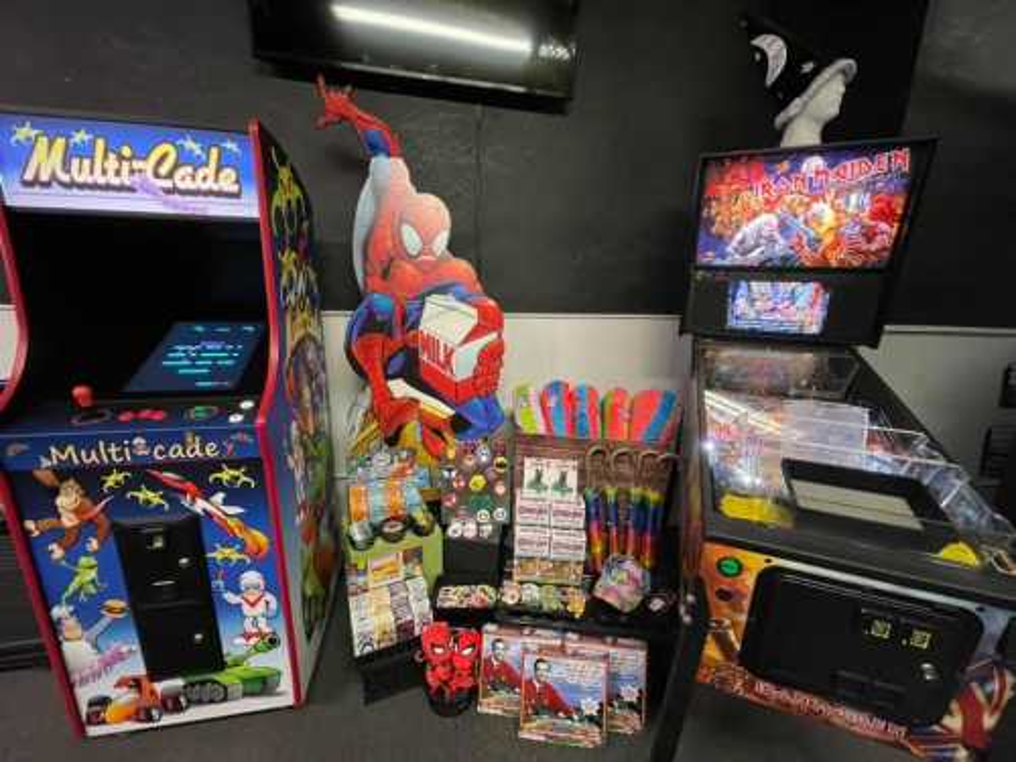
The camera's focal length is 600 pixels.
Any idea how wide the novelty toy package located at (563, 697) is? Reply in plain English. Looks like 0.20 m.
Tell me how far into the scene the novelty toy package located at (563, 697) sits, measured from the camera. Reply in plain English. It's roughly 1.33 m from the lens.
